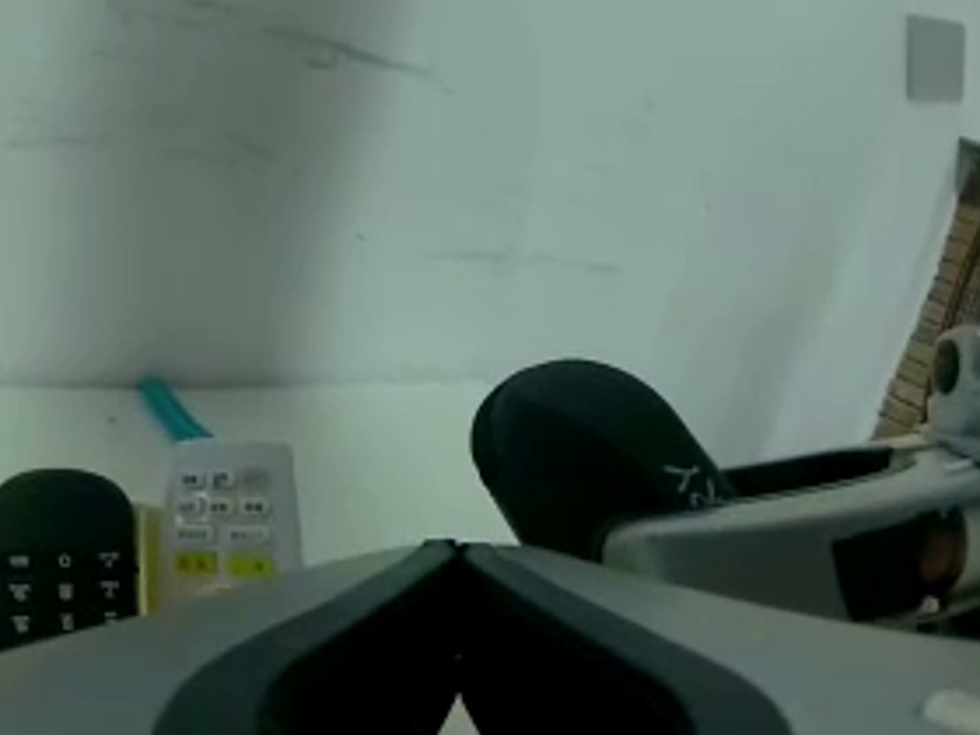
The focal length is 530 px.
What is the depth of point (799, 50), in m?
0.690
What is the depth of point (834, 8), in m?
0.715
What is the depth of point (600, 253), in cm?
60.0
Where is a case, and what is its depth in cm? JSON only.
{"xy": [586, 453], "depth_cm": 15.4}
